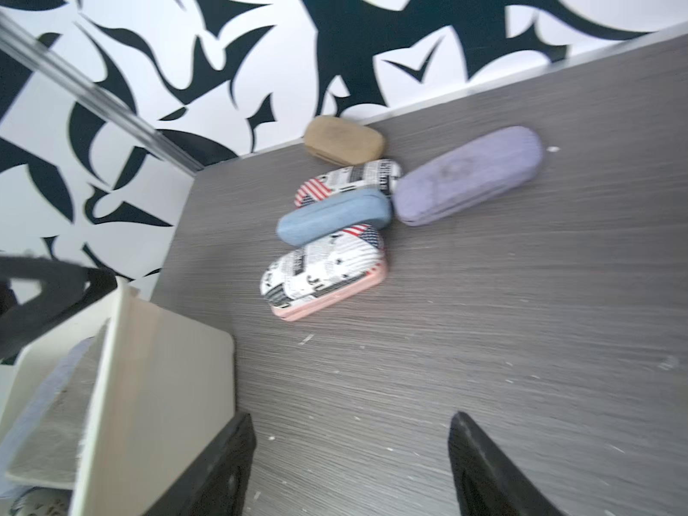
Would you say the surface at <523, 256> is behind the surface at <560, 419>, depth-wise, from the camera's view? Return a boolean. True
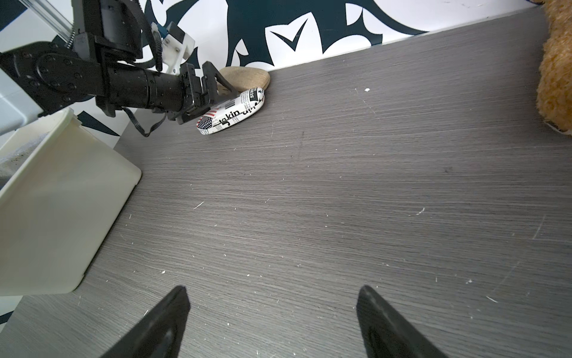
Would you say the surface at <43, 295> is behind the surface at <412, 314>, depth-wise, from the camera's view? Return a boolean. True
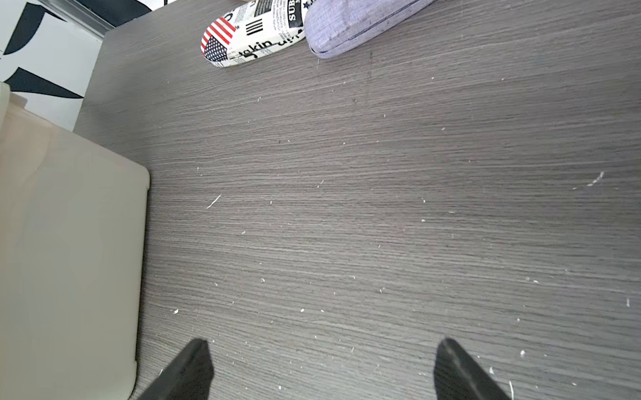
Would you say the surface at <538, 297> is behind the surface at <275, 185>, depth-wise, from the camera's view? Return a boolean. False
